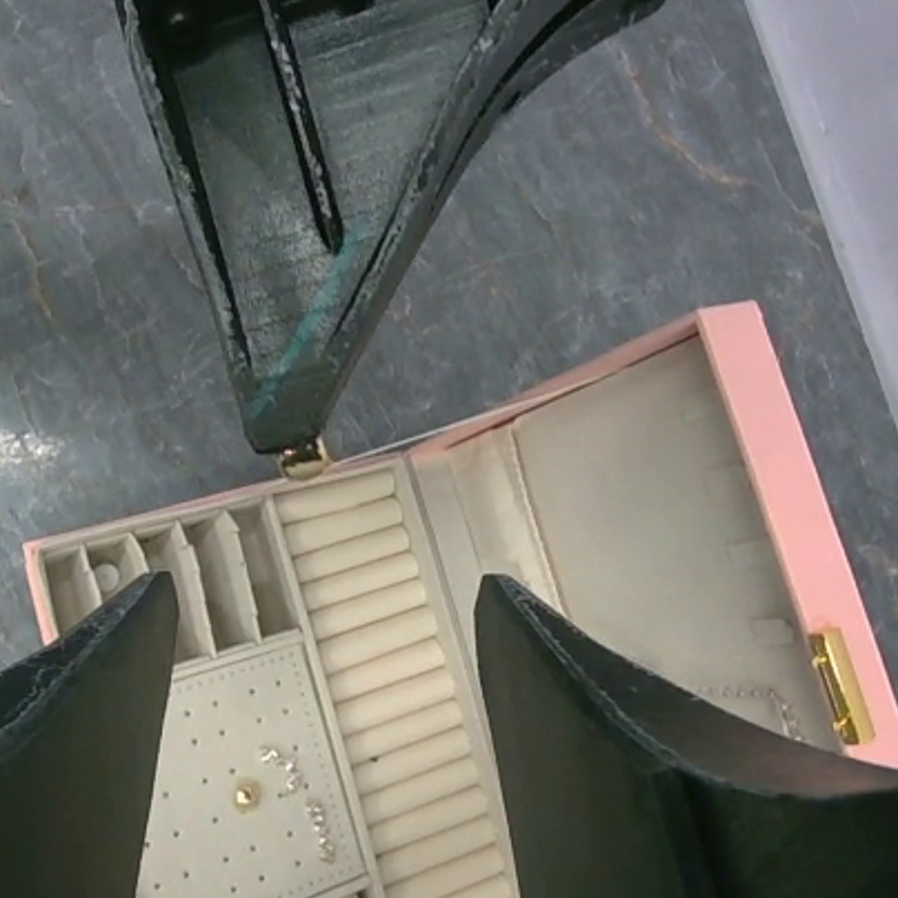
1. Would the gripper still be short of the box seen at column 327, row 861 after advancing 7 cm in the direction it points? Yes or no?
no
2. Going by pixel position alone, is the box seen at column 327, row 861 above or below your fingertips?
below
